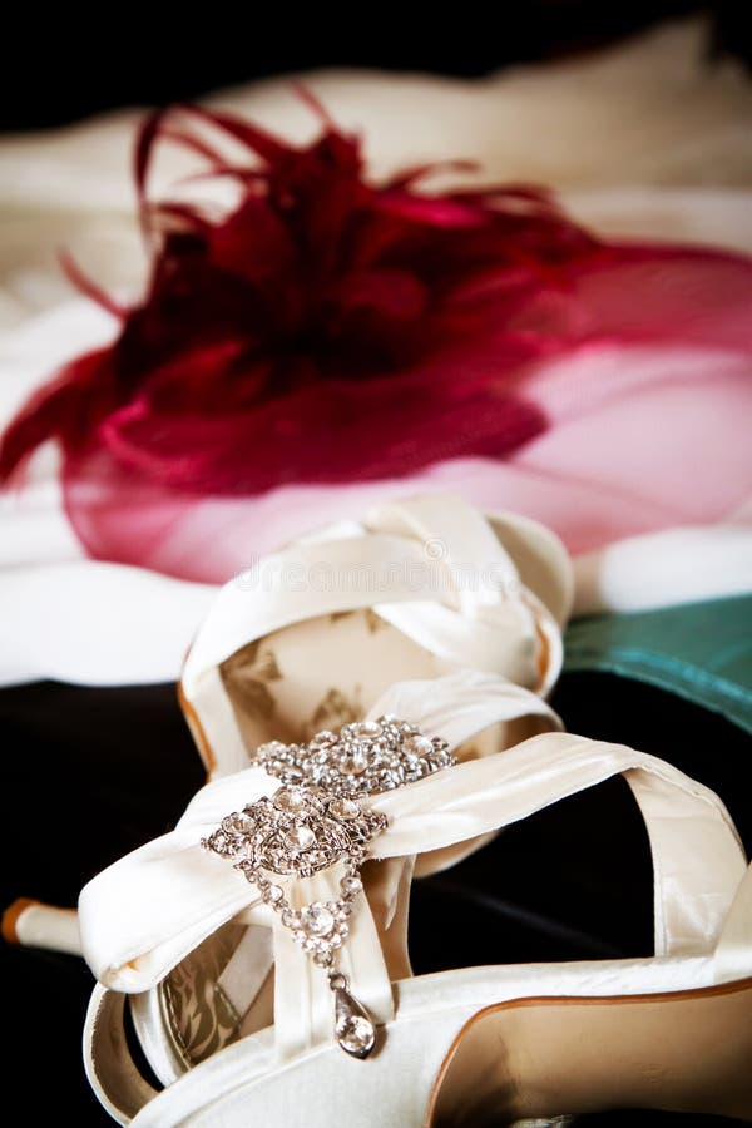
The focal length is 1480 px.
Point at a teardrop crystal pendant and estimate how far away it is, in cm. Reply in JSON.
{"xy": [351, 1020], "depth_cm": 25.6}
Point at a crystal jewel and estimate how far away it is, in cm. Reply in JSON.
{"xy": [360, 757], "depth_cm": 30.5}
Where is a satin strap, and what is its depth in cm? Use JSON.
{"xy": [421, 819], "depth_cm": 28.7}
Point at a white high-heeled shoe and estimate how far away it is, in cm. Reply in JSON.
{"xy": [375, 622], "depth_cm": 35.3}
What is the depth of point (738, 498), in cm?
43.6
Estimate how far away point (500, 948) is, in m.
0.306
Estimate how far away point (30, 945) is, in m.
0.311
